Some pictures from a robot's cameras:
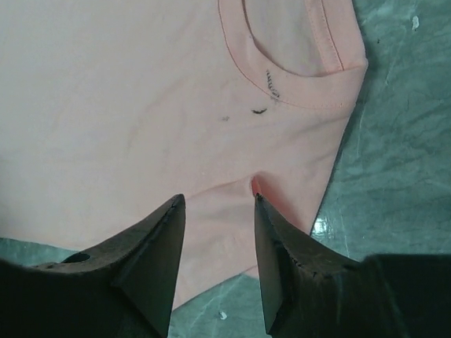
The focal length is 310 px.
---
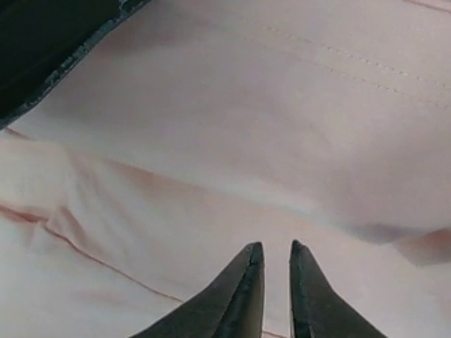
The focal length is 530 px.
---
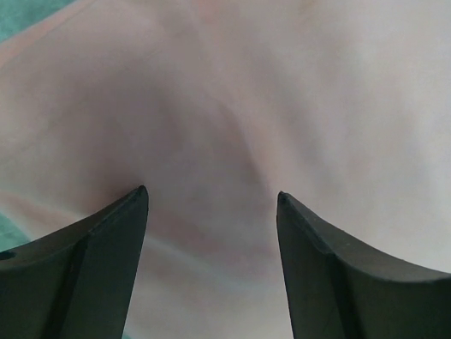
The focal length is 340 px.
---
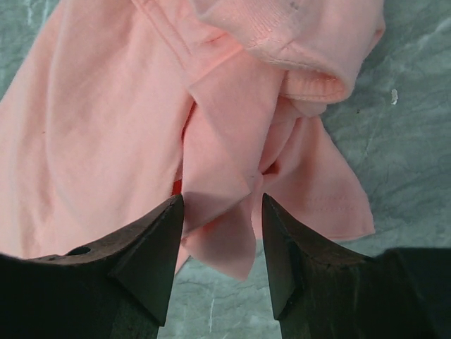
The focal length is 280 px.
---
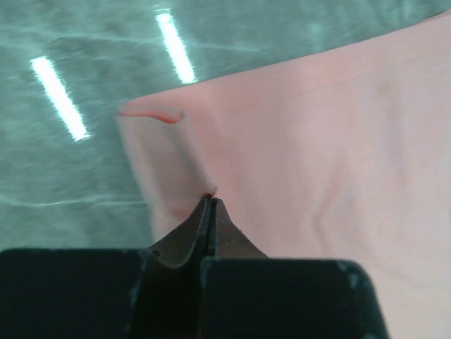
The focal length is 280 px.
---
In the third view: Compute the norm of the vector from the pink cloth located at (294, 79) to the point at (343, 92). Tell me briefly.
That's roughly 0.029m.
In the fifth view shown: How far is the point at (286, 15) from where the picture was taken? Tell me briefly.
0.184m.
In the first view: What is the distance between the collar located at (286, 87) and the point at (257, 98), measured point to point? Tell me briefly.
The distance is about 0.024m.
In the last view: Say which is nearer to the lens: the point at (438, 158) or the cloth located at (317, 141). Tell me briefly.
Looks like the cloth located at (317, 141).
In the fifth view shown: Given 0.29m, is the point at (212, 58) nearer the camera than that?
yes
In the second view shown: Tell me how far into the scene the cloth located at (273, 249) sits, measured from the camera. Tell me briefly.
Depth: 0.218m.
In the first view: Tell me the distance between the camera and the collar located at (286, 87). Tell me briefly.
It's roughly 0.223m from the lens.
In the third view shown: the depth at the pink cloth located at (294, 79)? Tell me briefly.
About 0.155m from the camera.
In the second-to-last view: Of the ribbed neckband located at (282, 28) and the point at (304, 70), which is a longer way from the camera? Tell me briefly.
The point at (304, 70) is further away.
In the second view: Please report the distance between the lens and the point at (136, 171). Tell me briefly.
0.244m from the camera.
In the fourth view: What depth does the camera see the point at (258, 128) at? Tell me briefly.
0.129m.
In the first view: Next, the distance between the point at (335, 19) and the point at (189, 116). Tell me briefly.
It's about 0.135m.
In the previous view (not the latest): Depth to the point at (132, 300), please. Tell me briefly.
Depth: 0.076m.
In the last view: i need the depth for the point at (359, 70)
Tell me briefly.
I'd estimate 0.209m.
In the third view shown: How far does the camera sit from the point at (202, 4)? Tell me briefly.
Roughly 0.131m.
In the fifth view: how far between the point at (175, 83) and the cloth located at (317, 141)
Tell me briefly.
Around 0.117m, point to point.
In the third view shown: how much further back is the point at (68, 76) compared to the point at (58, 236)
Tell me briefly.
My estimate is 0.037m.
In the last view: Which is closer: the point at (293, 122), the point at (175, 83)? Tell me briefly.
The point at (175, 83) is closer to the camera.
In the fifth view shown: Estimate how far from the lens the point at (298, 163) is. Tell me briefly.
The camera is 0.219m from the point at (298, 163).
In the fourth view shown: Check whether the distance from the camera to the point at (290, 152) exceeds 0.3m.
no
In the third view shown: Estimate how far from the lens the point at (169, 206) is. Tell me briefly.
That's 0.163m.
